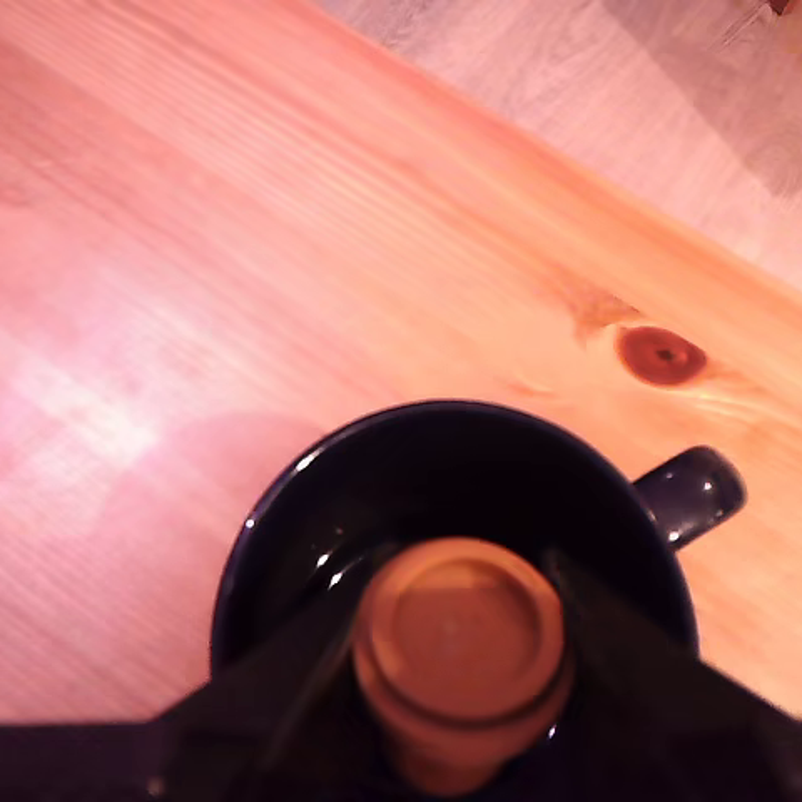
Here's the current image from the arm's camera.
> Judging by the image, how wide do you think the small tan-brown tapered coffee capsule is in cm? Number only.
2.7
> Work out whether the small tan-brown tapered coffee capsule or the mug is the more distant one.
mug
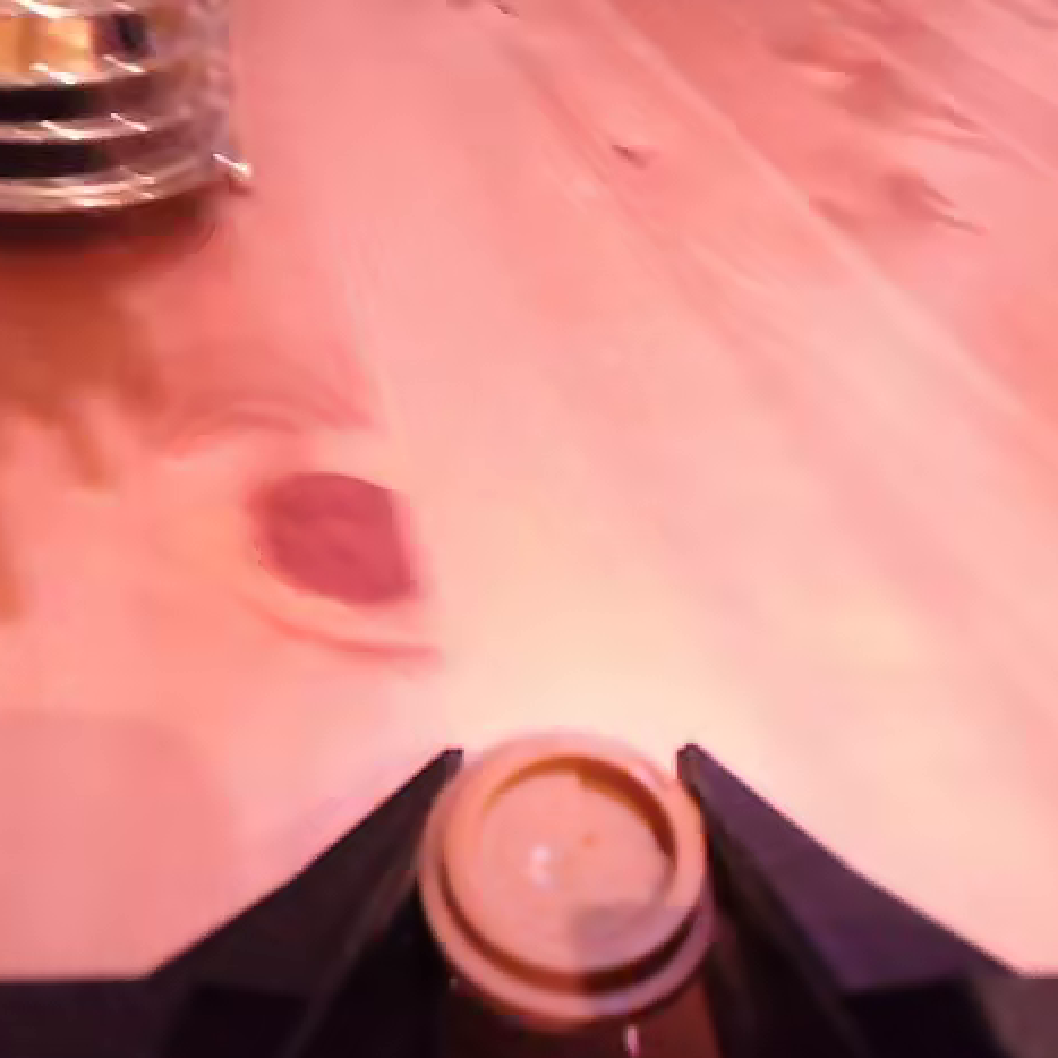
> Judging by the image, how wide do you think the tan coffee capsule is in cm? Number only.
2.7
